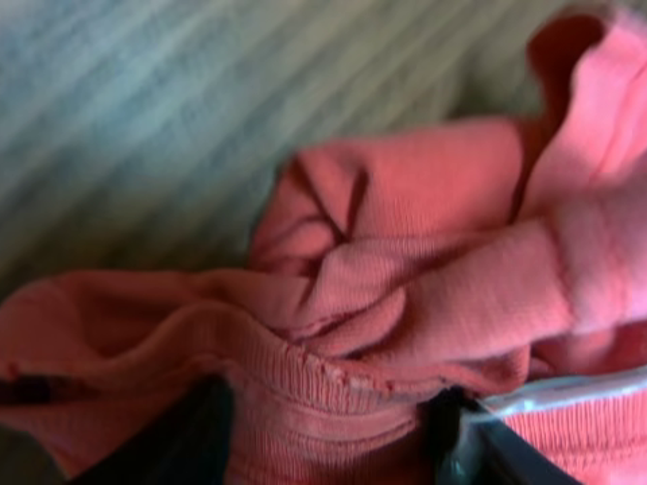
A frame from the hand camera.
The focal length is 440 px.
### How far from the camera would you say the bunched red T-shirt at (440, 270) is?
0.086 meters

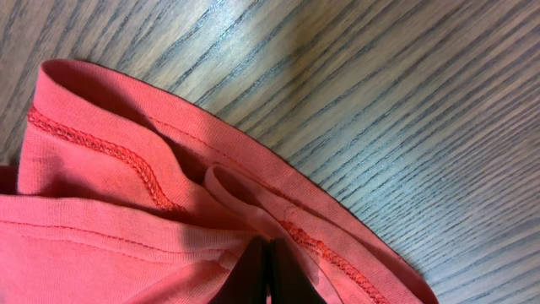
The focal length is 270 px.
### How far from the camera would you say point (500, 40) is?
0.090 meters

